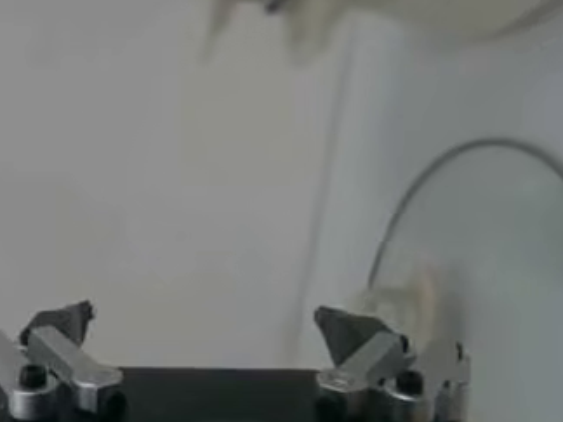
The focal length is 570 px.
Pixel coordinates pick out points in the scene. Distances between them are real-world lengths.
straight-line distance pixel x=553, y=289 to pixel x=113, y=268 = 490 millimetres
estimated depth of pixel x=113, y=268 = 677 millimetres
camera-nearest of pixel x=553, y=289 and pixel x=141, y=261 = Pixel x=553, y=289
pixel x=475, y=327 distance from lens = 387 millimetres
